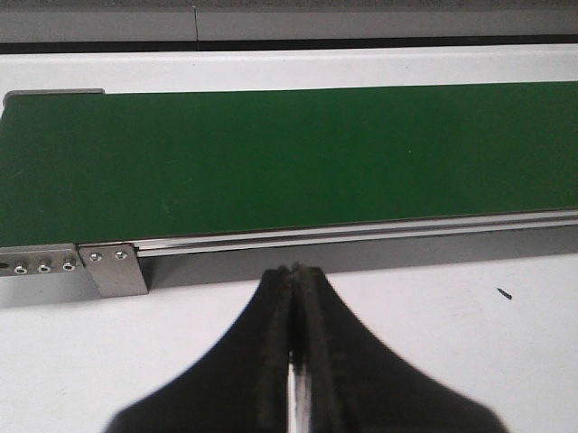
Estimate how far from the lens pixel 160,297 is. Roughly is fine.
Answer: 34 centimeters.
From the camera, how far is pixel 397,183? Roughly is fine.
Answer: 34 centimeters.
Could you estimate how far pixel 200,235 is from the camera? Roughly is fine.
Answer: 30 centimeters.
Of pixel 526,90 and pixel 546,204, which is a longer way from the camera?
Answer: Pixel 526,90.
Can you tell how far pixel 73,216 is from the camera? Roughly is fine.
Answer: 30 centimeters.
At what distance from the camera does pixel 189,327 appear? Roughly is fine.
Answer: 33 centimeters.
